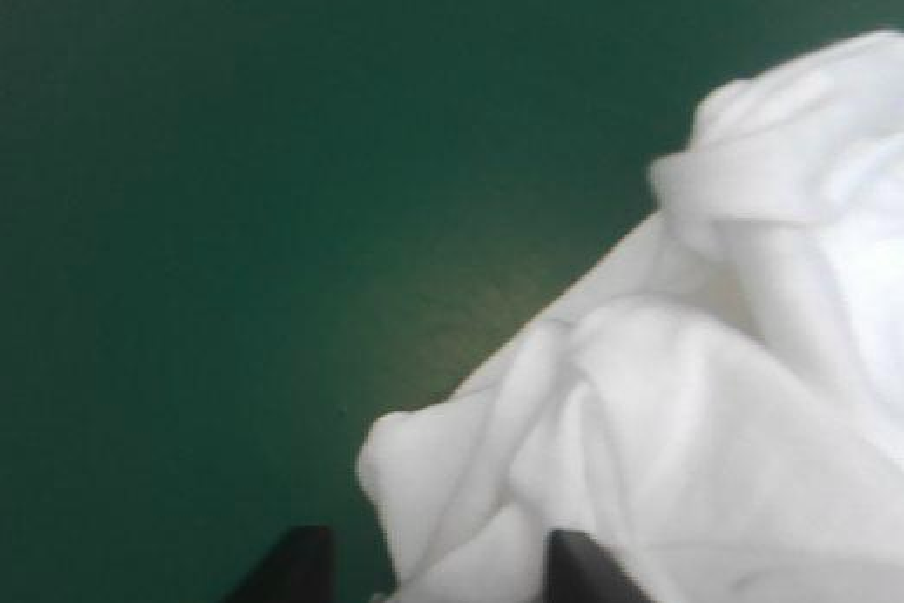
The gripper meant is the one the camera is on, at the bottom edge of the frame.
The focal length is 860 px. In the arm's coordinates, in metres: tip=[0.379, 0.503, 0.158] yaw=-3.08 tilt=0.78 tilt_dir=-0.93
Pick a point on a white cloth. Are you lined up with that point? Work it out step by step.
White cloth: pixel (749, 403)
Where the gripper would land, going straight down: (461, 591)
Error right in the picture ≈ 0.042 m
Error up in the picture ≈ 0.026 m
Picture right, in the arm's axes = (cos(yaw), sin(yaw)) = (cos(-3.08), sin(-3.08)) = (-0.998, -0.062)
Picture up, in the arm's axes = (-sin(yaw), cos(yaw)) = (0.062, -0.998)
Move = error right × picture right + error up × picture up = 0.042 × (-0.998, -0.062) + 0.026 × (0.062, -0.998) = (-0.040, -0.029) m
Goal = tip + move = (0.379, 0.503) + (-0.040, -0.029) = (0.339, 0.474) m
Length of the move = √((-0.040)² + (-0.029)²) = 0.049 m
Lined up (within 0.02 m)? 0.049 ≥ 0.02, so no
